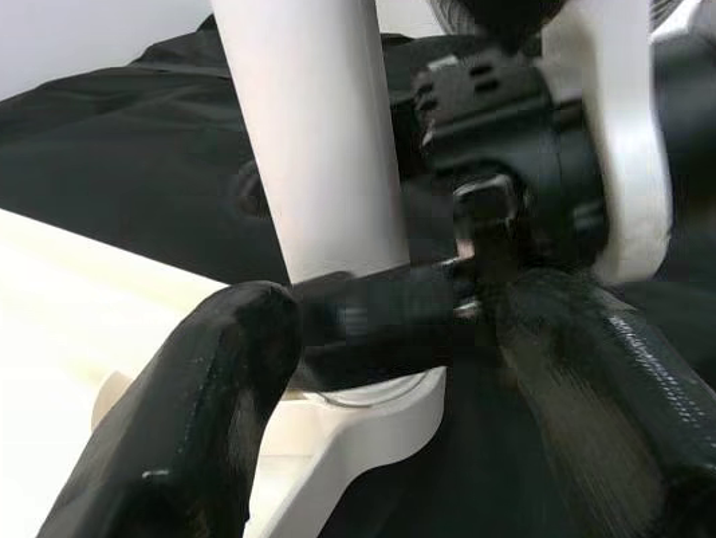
### Quick check: how far is the surface at (x=191, y=412) from the surface at (x=284, y=176)? In m, please. Answer in JSON.
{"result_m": 0.094}

### For this image, is the camera closer to the surface at (x=284, y=176) or not, when compared with the surface at (x=597, y=133)? Answer in JSON.
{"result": false}

### Camera-to-surface at (x=191, y=412) range? In m, please. Answer in JSON.
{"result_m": 0.061}

### how far past the surface at (x=620, y=421) is the surface at (x=459, y=527), depth-wise
In m, please. Answer in JSON.
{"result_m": 0.121}

### How far back from the lens is the surface at (x=557, y=413)? In m, please. Answer in JSON.
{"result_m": 0.075}

### What's the depth to the surface at (x=575, y=503)? In m, please. Answer in JSON.
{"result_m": 0.071}

### What's the as-the-crow-flies distance from the surface at (x=620, y=421) to the surface at (x=557, y=413)? In m, please. Answer in JSON.
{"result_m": 0.013}

